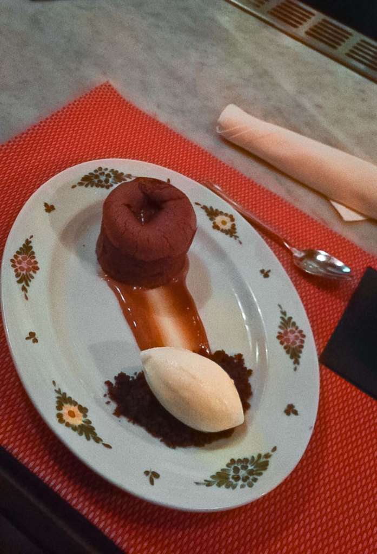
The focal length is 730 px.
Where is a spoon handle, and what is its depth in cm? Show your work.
Pixel: (249, 215)
Edges: (206, 182), (292, 250)
Span in the image = √((292 - 206)² + (250 - 182)²) = 110 px
True span ≈ 8.9 cm
Distance from the camera = focal length × true span / span in the image = 730 × 8.9 / 110 = 59.1 cm
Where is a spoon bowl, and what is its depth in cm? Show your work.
Pixel: (321, 263)
Edges: (289, 249), (351, 274)
Span in the image = √((351 - 289)² + (274 - 249)²) = 67 px
True span ≈ 5.2 cm
Distance from the camera = focal length × true span / span in the image = 730 × 5.2 / 67 = 56.7 cm
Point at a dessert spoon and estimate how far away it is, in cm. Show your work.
Pixel: (299, 256)
Edges: (205, 185), (349, 278)
Span in the image = √((349 - 205)² + (278 - 185)²) = 171 px
True span ≈ 13.5 cm
Distance from the camera = focal length × true span / span in the image = 730 × 13.5 / 171 = 57.6 cm
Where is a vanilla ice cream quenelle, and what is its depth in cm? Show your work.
Pixel: (192, 388)
Edges: (141, 350), (240, 423)
Span in the image = √((240 - 141)² + (423 - 350)²) = 123 px
True span ≈ 7.9 cm
Distance from the camera = focal length × true span / span in the image = 730 × 7.9 / 123 = 46.9 cm
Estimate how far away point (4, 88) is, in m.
0.618
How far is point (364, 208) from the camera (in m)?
0.635
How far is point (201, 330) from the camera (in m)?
0.535
